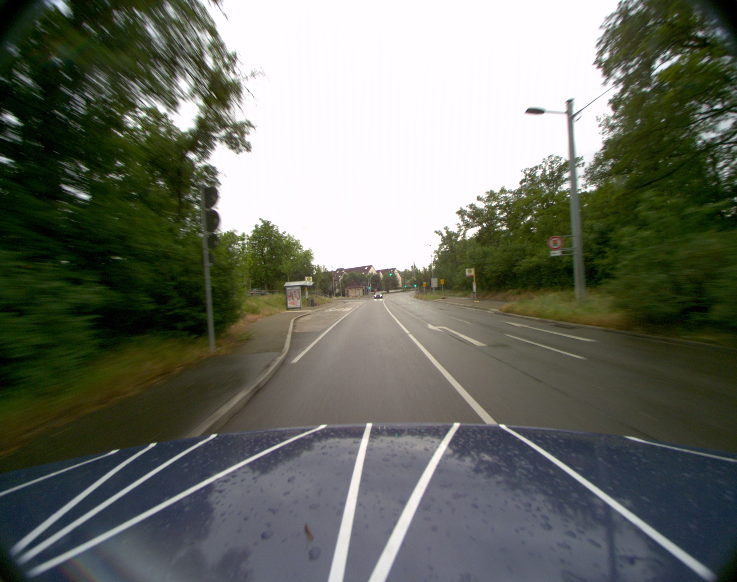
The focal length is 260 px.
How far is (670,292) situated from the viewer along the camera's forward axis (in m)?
6.64

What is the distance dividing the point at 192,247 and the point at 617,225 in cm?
2441

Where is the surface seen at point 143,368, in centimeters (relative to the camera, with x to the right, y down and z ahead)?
(-413, 136, 472)

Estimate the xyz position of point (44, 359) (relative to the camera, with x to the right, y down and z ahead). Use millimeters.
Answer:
(-4514, 905, 3592)

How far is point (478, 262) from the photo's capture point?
1207 inches

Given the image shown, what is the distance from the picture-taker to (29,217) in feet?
12.9

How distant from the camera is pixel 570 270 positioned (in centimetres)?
1969

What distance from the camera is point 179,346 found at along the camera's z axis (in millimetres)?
6965

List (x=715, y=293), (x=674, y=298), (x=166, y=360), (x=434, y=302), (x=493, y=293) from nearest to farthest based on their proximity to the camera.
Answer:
(x=166, y=360), (x=715, y=293), (x=674, y=298), (x=493, y=293), (x=434, y=302)

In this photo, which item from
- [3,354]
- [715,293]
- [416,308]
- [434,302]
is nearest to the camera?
[3,354]

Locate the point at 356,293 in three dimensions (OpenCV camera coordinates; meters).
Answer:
(-3.76, 0.06, 75.47)

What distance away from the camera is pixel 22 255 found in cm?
375

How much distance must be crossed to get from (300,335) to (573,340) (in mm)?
10351

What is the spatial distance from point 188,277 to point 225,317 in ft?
4.87

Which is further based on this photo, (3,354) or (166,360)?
(166,360)

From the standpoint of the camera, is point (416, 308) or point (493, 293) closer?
point (416, 308)

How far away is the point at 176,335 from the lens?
6.91 m

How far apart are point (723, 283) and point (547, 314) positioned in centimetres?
548

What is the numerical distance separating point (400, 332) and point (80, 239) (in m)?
8.83

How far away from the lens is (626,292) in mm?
7681

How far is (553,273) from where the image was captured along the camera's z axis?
2117cm

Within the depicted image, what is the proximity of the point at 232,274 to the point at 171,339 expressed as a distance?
2.43 meters

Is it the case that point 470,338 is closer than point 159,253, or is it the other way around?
point 159,253
